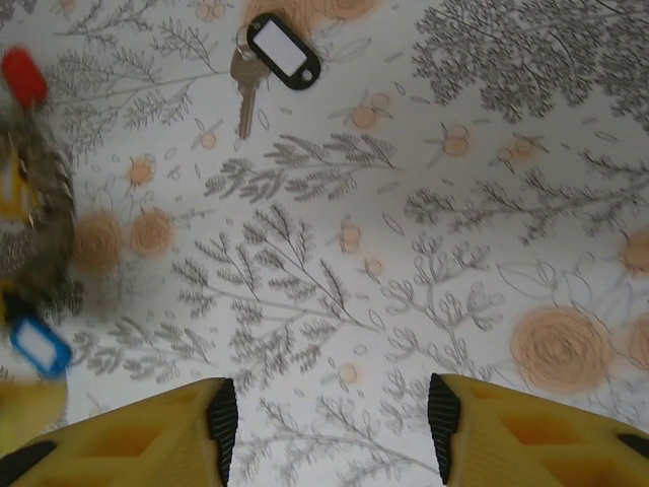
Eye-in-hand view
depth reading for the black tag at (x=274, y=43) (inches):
8.4
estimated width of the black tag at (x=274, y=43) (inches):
0.9
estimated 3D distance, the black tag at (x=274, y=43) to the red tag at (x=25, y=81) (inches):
7.0
